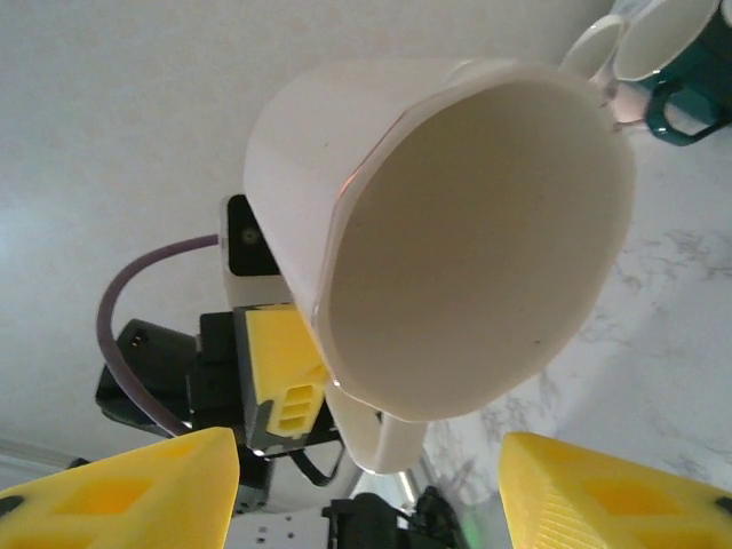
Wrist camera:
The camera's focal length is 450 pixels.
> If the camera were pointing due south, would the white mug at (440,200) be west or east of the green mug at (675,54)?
East.
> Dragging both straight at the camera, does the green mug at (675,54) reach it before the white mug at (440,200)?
No.
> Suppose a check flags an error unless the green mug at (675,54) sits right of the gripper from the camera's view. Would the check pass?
Yes.
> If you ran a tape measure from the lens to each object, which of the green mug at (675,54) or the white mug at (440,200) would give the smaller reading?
The white mug.
